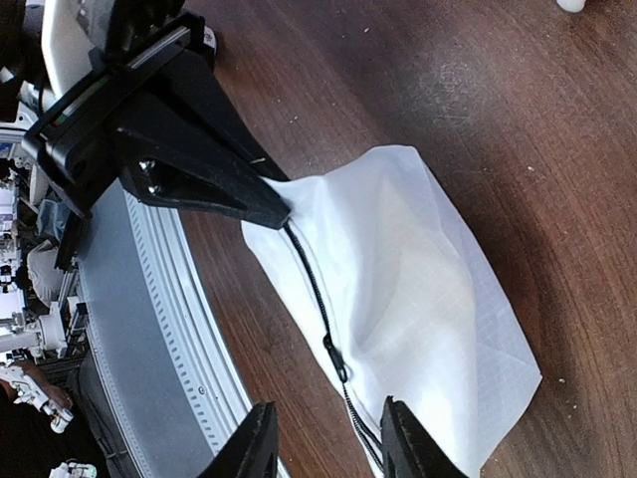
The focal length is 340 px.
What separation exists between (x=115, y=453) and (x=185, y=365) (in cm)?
69.0

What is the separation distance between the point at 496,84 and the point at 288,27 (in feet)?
0.65

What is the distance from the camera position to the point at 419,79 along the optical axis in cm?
20.8

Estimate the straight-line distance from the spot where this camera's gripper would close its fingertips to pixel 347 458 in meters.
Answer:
0.21

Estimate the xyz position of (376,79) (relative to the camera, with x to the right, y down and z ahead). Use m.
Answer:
(0.039, -0.115, 0.227)

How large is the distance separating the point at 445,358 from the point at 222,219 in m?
0.26

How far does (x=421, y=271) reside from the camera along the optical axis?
0.440 ft

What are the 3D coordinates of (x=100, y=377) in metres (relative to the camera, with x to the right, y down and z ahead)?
(-0.546, 0.344, 0.651)

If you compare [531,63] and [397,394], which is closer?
[397,394]

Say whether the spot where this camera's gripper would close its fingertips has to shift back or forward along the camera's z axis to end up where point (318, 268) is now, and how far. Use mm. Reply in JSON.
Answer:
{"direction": "forward", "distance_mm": 40}

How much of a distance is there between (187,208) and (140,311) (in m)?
0.39

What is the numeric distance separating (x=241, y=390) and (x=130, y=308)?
10.75 inches

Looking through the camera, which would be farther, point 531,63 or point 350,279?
point 531,63

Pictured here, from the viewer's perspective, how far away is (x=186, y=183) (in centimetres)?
14.8

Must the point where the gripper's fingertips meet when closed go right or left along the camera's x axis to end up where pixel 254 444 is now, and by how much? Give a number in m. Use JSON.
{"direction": "left", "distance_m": 0.018}

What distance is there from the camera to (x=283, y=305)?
0.28 m

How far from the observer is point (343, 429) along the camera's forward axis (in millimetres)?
251

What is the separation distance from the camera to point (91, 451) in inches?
26.99

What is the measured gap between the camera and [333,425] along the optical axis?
0.26 m

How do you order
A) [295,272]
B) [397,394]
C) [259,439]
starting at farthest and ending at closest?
[295,272] > [397,394] > [259,439]

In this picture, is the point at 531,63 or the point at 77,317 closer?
the point at 531,63

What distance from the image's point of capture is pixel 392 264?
131 mm

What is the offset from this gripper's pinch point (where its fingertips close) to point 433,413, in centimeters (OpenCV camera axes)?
(4.3, 1.7, 2.7)

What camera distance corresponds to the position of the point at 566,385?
0.16m

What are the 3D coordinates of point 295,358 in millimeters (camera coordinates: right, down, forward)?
(-24, 105, 279)

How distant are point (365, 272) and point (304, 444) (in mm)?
243

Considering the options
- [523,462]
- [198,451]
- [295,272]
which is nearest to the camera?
[295,272]
